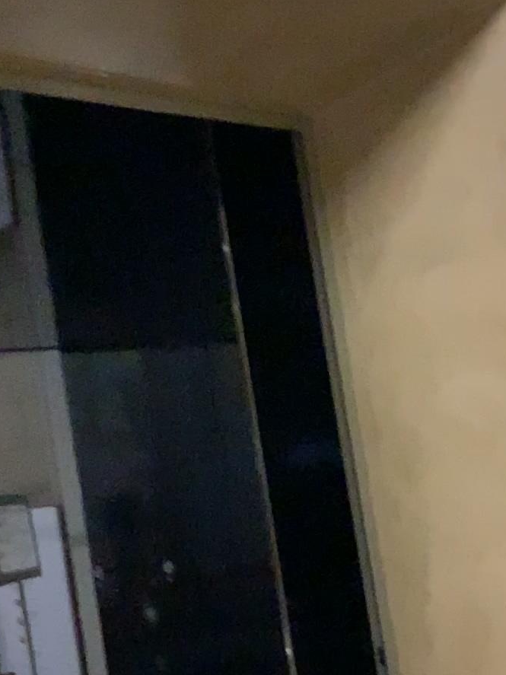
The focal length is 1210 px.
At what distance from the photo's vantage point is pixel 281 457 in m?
3.38

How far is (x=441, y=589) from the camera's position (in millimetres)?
3102

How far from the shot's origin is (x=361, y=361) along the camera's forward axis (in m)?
3.22

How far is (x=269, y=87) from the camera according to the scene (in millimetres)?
3017

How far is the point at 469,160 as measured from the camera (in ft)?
10.1

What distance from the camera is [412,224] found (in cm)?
316
